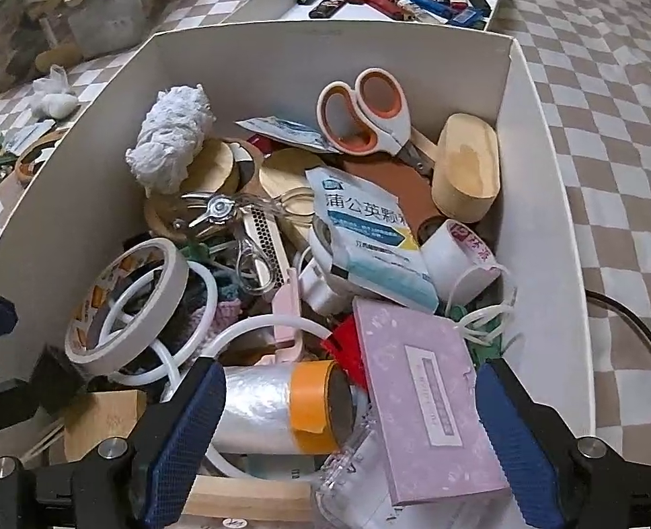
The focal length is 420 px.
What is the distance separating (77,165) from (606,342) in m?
0.35

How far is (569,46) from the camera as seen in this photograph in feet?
1.31

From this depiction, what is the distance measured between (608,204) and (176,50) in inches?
14.12

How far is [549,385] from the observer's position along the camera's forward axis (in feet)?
0.45

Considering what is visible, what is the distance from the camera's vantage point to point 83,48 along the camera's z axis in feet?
1.57

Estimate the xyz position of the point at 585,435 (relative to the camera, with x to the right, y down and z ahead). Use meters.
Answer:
(0.078, 0.053, 0.100)

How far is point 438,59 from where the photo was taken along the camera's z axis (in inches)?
9.64

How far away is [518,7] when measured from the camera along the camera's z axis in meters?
0.45

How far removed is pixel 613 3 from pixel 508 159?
0.57 meters

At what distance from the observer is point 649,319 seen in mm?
222

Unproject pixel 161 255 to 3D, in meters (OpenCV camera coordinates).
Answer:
(-0.098, -0.005, 0.235)

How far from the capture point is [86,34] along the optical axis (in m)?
0.46

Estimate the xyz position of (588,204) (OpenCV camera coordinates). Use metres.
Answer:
(0.206, -0.047, 0.276)

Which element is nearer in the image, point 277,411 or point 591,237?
point 277,411

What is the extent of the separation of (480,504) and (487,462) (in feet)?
0.09

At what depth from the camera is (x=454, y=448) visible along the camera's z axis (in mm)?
147

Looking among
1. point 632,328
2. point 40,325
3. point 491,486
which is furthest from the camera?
point 632,328

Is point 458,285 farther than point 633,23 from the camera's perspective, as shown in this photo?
No

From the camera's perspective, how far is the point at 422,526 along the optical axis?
0.477 feet

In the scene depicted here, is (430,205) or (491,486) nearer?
(491,486)

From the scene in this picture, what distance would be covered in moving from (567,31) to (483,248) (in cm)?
42.4

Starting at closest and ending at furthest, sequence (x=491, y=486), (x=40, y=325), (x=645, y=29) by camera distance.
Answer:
(x=491, y=486)
(x=40, y=325)
(x=645, y=29)

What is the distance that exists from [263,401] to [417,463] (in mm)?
66
